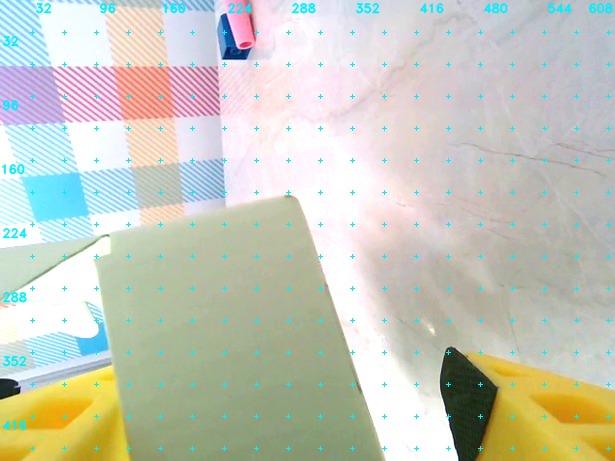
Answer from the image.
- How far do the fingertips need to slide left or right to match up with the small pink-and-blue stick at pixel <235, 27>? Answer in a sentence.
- With respect to the gripper tips, the lateral displacement of the small pink-and-blue stick at pixel <235, 27> is 80mm to the left.
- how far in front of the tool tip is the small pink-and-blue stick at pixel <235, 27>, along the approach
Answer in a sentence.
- Measured along the approach axis, the fingertips are short of the small pink-and-blue stick at pixel <235, 27> by 418mm.
